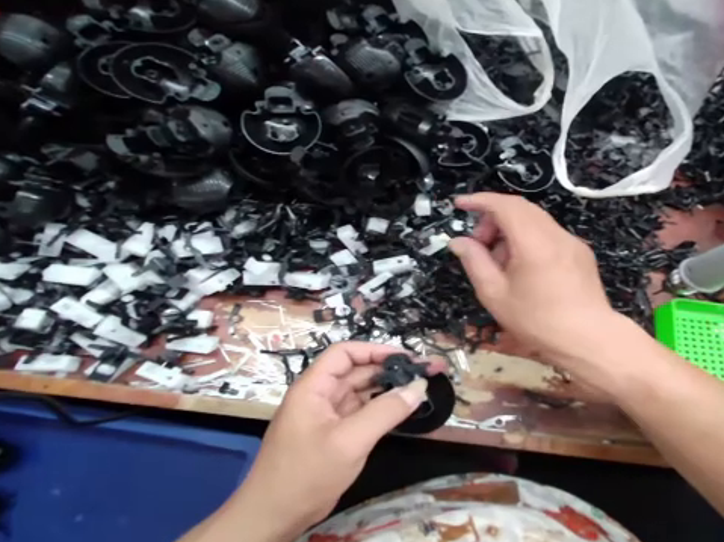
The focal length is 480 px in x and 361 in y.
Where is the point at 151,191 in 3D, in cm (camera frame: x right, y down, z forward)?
(-14.3, -7.7, 37.0)

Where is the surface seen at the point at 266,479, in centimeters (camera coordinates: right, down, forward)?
(-4.3, 13.5, 26.0)

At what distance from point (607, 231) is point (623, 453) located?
0.764ft

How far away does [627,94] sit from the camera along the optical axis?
1.272 ft

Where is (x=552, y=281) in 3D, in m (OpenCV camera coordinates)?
(0.104, 0.008, 0.245)

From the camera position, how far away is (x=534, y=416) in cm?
35.2

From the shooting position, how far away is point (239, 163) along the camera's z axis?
1.167 ft

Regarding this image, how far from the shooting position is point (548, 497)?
35.9cm

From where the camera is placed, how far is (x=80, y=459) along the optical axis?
0.82m

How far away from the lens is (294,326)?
392mm

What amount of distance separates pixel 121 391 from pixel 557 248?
1.019 ft

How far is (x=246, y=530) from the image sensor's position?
0.842 feet

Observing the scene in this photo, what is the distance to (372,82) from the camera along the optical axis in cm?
34.9

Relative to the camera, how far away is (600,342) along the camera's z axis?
24.0 cm
